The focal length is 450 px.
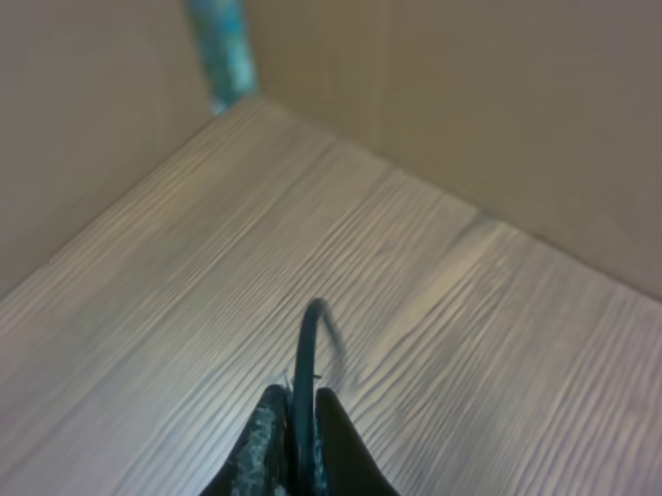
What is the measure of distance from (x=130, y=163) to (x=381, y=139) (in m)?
0.314

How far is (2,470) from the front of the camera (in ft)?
1.327

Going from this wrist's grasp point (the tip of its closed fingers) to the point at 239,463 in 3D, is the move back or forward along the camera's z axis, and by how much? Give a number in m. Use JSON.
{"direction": "back", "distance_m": 0.033}

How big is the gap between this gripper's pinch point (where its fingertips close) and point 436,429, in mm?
360

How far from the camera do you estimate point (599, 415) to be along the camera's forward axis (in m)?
0.416

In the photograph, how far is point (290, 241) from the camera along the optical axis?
0.521 m

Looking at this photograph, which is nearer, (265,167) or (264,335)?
(264,335)

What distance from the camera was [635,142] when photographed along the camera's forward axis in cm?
37.5

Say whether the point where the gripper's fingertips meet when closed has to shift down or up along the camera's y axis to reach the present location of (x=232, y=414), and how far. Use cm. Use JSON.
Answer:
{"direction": "down", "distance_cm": 12.5}

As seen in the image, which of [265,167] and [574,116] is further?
[265,167]

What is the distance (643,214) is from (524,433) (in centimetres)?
22.6

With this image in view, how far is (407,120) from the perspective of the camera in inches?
20.08

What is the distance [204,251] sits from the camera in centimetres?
51.8

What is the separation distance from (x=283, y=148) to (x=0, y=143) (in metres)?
0.314

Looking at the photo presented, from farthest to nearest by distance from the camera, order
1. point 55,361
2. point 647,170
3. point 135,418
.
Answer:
point 55,361, point 135,418, point 647,170

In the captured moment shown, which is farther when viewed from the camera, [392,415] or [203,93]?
[203,93]

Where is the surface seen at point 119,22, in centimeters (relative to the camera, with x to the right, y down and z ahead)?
(-21.6, -23.0, 44.1)

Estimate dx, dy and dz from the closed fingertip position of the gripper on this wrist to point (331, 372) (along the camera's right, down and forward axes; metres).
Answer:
(0.005, 0.089, 0.348)

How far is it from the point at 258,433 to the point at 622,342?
0.485 metres

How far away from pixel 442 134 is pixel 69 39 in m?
0.386

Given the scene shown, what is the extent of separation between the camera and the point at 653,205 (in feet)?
1.330

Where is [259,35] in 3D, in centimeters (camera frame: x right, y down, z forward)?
(-9.0, -26.8, 55.6)

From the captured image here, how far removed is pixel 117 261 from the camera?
1.692 feet

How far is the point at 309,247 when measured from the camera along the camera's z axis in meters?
0.515

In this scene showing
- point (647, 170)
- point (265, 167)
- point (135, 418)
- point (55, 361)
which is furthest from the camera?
point (265, 167)

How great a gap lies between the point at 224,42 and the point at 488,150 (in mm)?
358

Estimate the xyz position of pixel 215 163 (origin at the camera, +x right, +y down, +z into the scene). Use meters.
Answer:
(-0.153, -0.112, 0.586)
